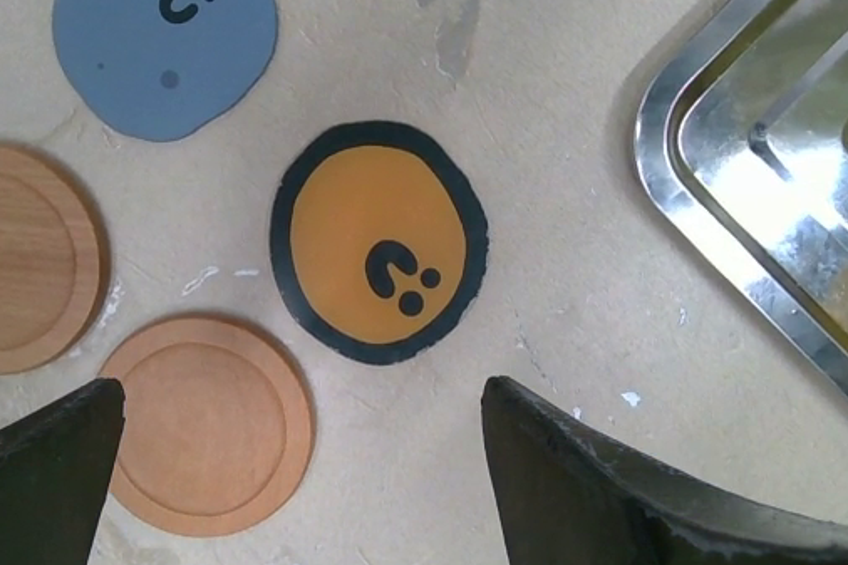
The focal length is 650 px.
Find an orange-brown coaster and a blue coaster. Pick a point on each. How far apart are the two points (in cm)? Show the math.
Orange-brown coaster: pixel (218, 433), depth ≈ 25.6 cm
Blue coaster: pixel (163, 5), depth ≈ 24.1 cm
Gap in the image plane ≈ 16.3 cm
Depth gap = 25.6 - 24.1 = 1.5 cm
Total distance = √(gap in the image plane² + depth gap²) = √(16.3² + 1.5²) = 16.4 cm
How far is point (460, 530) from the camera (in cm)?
26.3
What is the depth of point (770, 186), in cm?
24.1
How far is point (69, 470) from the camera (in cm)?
11.8
